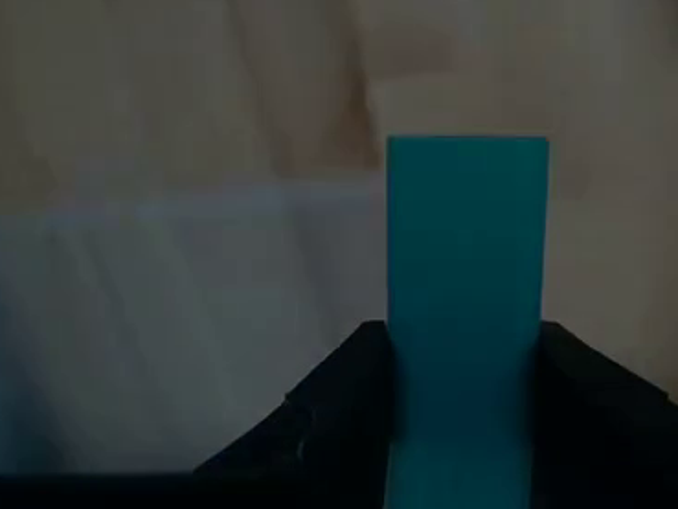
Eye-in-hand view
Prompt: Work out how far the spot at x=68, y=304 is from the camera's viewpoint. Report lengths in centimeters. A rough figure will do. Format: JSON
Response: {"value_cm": 29}

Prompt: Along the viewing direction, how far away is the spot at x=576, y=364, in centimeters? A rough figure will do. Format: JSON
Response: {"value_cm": 8}

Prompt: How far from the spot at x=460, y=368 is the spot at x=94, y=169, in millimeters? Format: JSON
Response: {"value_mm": 213}

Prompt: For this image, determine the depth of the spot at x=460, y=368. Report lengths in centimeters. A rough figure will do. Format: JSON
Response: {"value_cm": 9}

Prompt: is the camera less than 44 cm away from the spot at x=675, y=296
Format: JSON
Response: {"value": true}

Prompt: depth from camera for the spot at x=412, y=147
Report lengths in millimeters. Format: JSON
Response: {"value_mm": 90}

